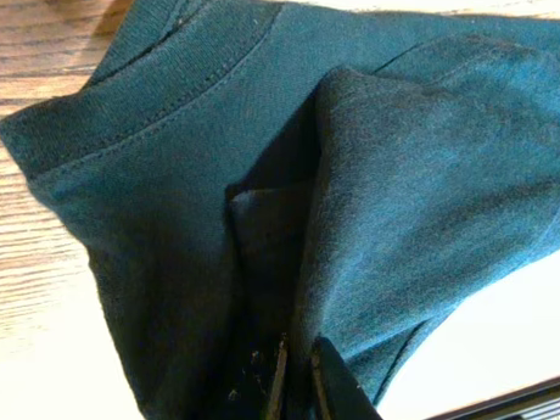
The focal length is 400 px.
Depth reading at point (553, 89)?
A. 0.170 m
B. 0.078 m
A. 0.170 m
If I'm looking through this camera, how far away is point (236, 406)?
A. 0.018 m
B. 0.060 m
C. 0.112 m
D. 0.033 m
B. 0.060 m
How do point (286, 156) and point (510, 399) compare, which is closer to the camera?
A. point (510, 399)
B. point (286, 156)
B. point (286, 156)
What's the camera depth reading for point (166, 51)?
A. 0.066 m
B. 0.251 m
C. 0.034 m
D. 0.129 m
D. 0.129 m
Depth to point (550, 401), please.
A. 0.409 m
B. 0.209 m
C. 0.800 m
A. 0.409 m
